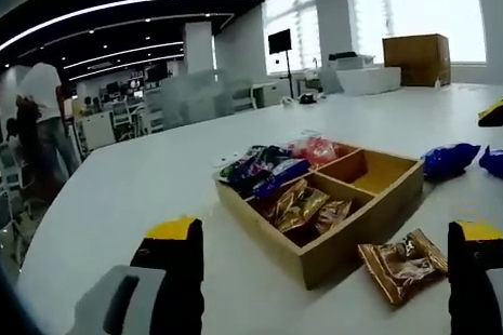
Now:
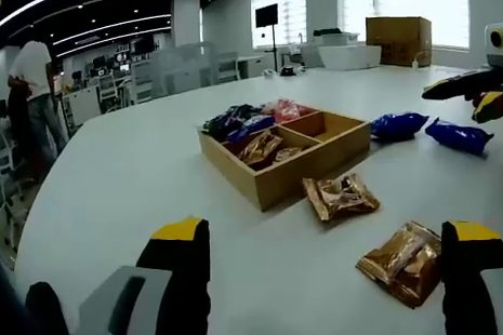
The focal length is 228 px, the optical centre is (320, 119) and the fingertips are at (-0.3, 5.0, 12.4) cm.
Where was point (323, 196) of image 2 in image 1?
[388, 268]
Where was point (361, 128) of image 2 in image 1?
[415, 170]
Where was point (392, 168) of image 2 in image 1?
[451, 213]
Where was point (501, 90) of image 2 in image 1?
out of view
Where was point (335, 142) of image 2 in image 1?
[391, 193]
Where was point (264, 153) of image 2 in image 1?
[304, 215]
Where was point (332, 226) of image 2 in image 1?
[401, 304]
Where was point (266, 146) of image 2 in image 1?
[306, 204]
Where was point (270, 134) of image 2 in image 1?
[308, 186]
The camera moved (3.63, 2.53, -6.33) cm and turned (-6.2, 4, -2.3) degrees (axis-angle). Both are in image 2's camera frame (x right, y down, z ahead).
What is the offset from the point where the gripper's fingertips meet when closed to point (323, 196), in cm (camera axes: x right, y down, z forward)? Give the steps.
Same point in image 1: (388, 268)
Lens distortion: too large to triangulate
Estimated depth ≈ 22.7 cm
Right of the camera ≈ 0.4 cm
Down from the camera ≈ 8.0 cm
From the fingertips = (right, down, depth) − fingertips = (0.4, 8.0, 22.7) − (-0.3, 5.0, 12.4) = (0.7, 3.0, 10.3) cm
Is that point where the fingertips would close? no
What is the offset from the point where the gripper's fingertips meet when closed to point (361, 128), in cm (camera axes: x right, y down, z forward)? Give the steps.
Same point in image 1: (415, 170)
Lens distortion: too large to triangulate
Estimated depth ≈ 33.5 cm
Right of the camera ≈ 6.2 cm
Down from the camera ≈ 1.3 cm
From the fingertips = (right, down, depth) − fingertips = (6.2, 1.3, 33.5) − (-0.3, 5.0, 12.4) = (6.5, -3.7, 21.1) cm
Is that point where the fingertips would close? no
